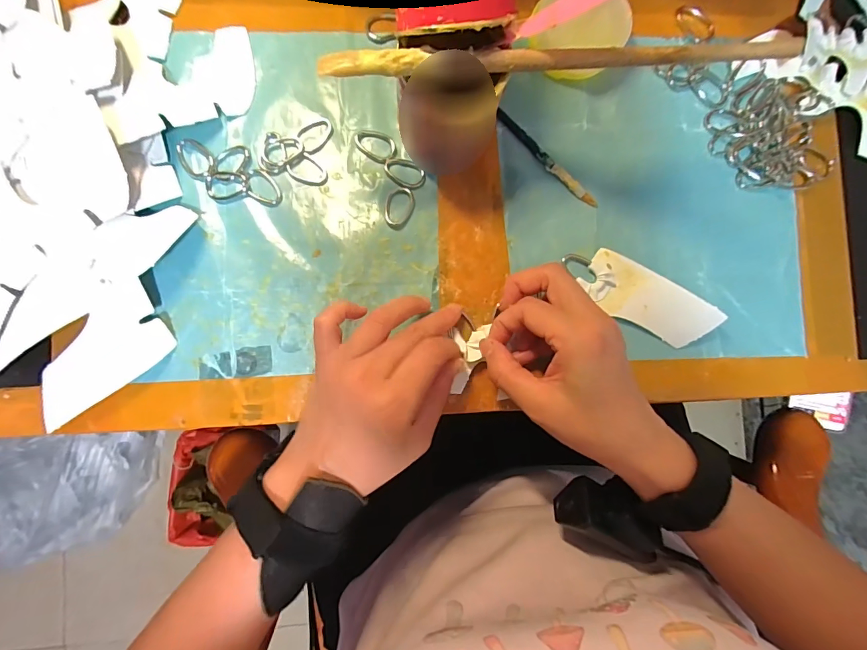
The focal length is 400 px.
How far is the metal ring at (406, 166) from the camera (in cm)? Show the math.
Edge pixels: (387, 160), (421, 187)
Real size: about 3.1 cm
Apparent size = sqrt((421 - 387)^2 + (187 - 160)^2) = 43 px
Depth = focal length * real size / apparent size = 400 * 3.1 / 43 = 28.8 cm
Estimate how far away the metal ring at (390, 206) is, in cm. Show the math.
Edge pixels: (399, 187), (399, 230)
Real size: about 3.0 cm
Apparent size = 230 - 187 = 43 px
Depth = focal length * real size / apparent size = 400 * 3.0 / 43 = 27.9 cm
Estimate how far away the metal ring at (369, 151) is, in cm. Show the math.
Edge pixels: (355, 132), (395, 157)
Real size: about 3.3 cm
Apparent size = sqrt((395 - 355)^2 + (157 - 132)^2) = 47 px
Depth = focal length * real size / apparent size = 400 * 3.3 / 47 = 28.1 cm
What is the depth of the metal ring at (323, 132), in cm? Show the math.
Edge pixels: (302, 143), (333, 127)
Real size: about 2.5 cm
Apparent size = sqrt((333 - 302)^2 + (143 - 127)^2) = 35 px
Depth = focal length * real size / apparent size = 400 * 2.5 / 35 = 28.6 cm
